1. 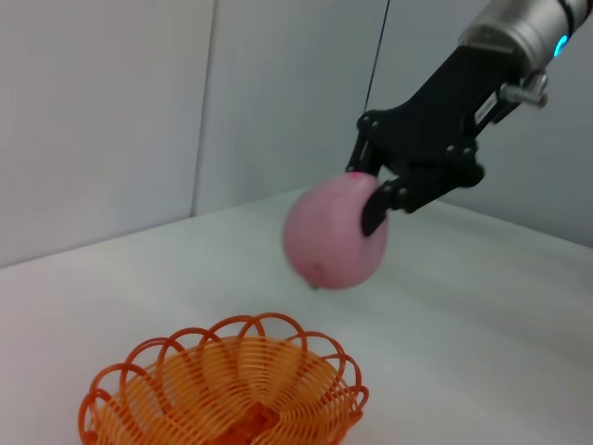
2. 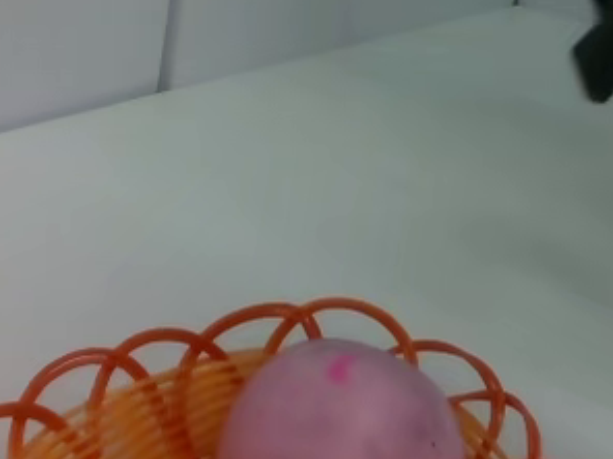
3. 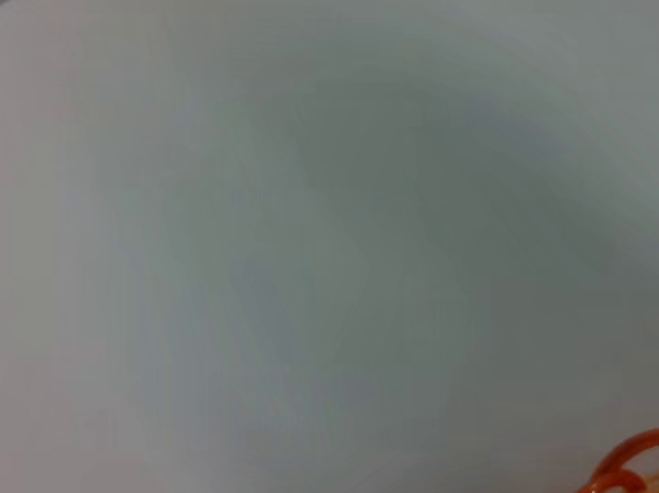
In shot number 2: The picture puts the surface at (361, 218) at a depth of 54.7 centimeters.
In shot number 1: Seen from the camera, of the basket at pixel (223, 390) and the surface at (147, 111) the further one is the surface at (147, 111).
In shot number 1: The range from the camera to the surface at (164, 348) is 33.0 centimeters.
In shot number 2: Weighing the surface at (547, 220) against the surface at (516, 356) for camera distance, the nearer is the surface at (516, 356).
